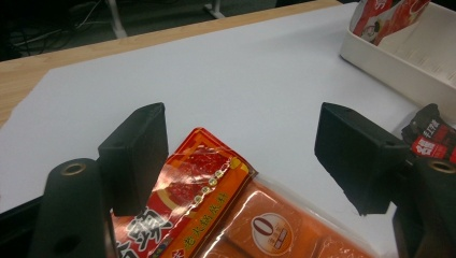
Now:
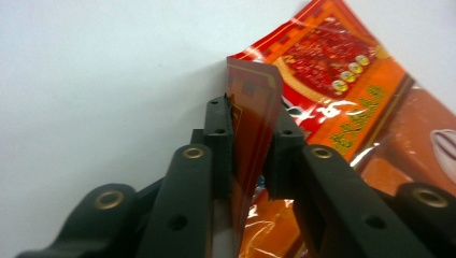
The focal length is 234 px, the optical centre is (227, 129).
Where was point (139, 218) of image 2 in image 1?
on the gripper
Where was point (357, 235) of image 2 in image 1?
on the gripper
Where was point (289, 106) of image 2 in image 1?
[162, 222]
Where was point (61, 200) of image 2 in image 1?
out of view
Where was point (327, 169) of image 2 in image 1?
on the gripper
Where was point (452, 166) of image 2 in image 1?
[264, 240]
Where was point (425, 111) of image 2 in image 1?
[255, 203]
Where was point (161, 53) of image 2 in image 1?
hidden
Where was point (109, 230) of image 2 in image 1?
on the gripper
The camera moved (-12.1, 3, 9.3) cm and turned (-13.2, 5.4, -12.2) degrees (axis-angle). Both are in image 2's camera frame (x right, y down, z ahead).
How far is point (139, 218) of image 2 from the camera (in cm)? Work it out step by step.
Match in image 1: it moves with the camera, so can't triangulate
Depth ≈ 6.1 cm
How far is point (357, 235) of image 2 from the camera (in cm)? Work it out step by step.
Match in image 1: it moves with the camera, so can't triangulate
Depth ≈ 4.6 cm
